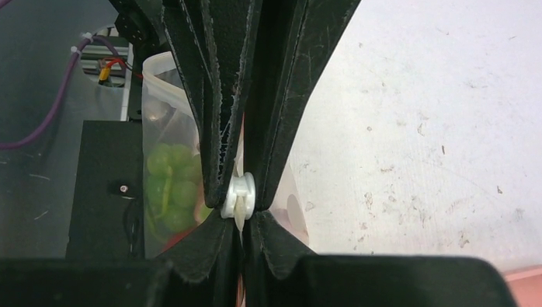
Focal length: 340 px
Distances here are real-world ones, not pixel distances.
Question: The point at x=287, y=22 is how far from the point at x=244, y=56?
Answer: 0.014 m

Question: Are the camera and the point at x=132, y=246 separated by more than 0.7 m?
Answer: Nope

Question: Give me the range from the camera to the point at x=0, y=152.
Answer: 0.378 m

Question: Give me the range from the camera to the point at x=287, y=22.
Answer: 0.088 m

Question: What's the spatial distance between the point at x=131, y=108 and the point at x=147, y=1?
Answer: 0.147 m

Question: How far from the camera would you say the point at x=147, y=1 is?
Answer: 0.316 m

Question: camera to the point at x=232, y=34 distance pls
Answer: 0.083 m

